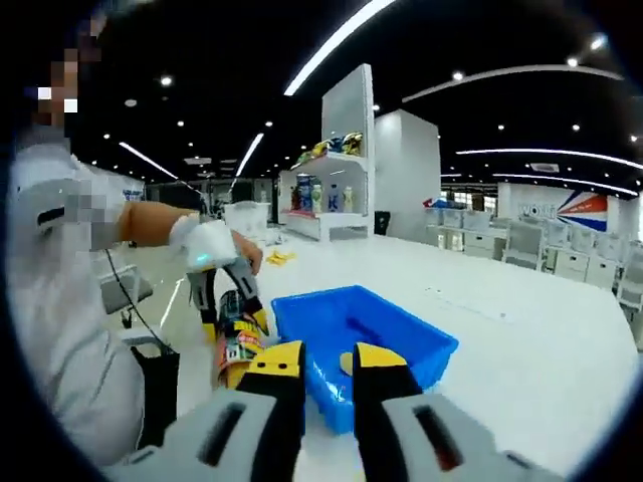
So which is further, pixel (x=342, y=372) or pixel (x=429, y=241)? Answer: pixel (x=429, y=241)
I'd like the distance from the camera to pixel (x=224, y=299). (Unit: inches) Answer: about 12.8 inches
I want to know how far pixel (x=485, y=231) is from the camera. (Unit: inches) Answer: about 79.6 inches
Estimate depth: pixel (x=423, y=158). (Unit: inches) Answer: about 116.8 inches
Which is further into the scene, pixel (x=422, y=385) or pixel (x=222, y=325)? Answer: pixel (x=222, y=325)
